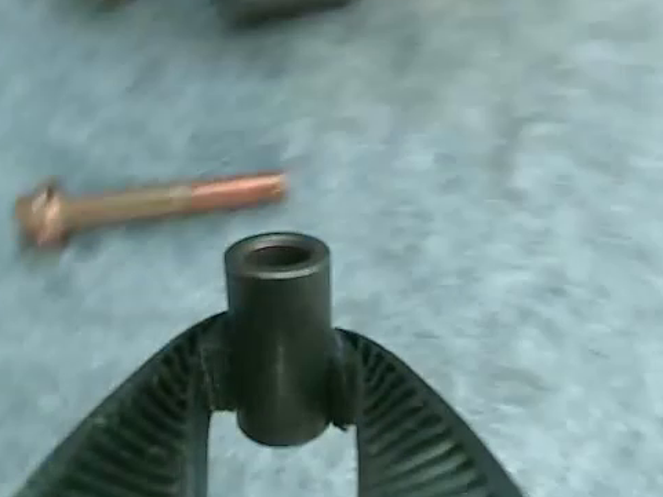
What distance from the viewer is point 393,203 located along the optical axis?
7.14 inches

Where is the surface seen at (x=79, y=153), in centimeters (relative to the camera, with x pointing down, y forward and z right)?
(-2.8, 18.0, -7.4)

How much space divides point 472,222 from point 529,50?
52 mm

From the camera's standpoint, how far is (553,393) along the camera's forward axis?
7.27 inches

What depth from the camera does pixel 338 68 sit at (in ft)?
0.59

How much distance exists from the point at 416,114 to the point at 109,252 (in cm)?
9.9

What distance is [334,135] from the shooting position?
180mm

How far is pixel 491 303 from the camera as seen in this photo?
7.21 inches

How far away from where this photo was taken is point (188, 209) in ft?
0.58

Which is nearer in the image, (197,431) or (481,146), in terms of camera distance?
(197,431)

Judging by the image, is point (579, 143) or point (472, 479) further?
point (579, 143)

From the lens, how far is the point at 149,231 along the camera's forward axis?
0.597 ft

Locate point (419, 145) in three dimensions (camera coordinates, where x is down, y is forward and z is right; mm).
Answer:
(-30, 180, 26)

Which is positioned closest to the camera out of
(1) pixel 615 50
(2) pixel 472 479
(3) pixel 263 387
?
(2) pixel 472 479

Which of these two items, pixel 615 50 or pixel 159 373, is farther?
pixel 615 50

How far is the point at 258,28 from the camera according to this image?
178 mm

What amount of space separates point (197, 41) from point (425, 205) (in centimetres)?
8.2

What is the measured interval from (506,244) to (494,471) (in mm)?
104

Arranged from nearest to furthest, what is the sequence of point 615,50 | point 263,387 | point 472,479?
point 472,479
point 263,387
point 615,50

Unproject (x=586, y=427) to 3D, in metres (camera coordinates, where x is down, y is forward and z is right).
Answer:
(0.052, 0.185, 0.074)

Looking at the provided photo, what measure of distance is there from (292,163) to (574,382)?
10.4 centimetres

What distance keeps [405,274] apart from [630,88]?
0.274 feet

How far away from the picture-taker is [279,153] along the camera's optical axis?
181 mm
